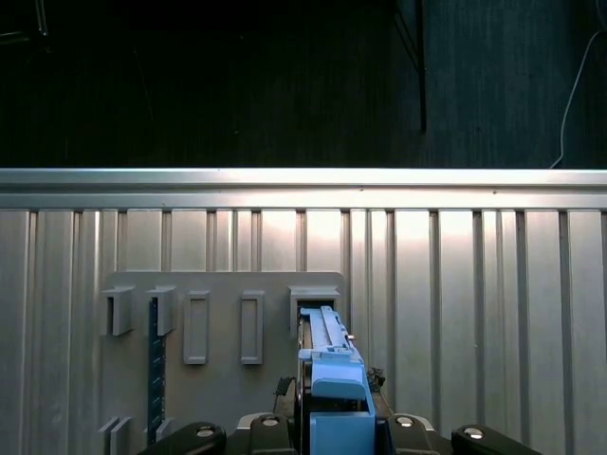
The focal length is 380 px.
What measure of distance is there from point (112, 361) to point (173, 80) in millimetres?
980

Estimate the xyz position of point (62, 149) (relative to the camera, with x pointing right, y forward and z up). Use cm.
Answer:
(-70.5, 108.5, 24.1)

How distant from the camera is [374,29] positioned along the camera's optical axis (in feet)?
3.629

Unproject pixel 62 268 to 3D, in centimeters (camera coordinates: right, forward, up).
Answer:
(-20.9, 32.2, -3.2)

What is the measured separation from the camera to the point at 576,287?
0.332 m

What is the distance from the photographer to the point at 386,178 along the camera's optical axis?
0.333 m

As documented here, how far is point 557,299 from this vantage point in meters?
0.331

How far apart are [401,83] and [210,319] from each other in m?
1.002

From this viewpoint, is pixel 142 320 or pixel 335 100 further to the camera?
pixel 335 100

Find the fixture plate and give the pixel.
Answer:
[223, 327]

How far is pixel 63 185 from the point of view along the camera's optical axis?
1.068 ft

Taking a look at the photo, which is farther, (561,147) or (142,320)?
(561,147)

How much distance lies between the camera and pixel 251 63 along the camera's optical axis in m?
1.096

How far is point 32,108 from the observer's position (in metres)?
1.094

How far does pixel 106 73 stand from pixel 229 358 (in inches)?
43.30

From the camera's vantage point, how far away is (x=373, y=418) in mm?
119

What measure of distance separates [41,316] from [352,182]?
0.294 metres

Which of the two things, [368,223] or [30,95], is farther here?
[30,95]
